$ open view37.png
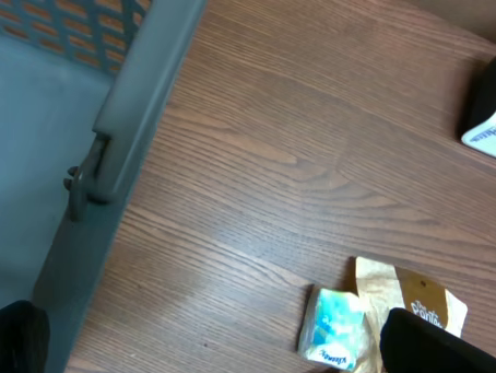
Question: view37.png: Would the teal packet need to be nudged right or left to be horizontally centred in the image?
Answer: left

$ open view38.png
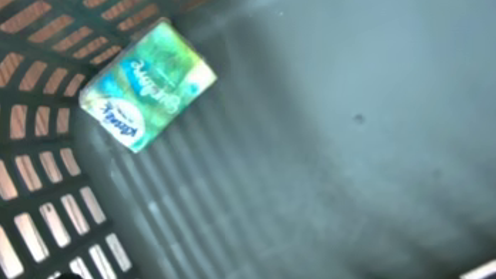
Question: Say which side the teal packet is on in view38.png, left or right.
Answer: left

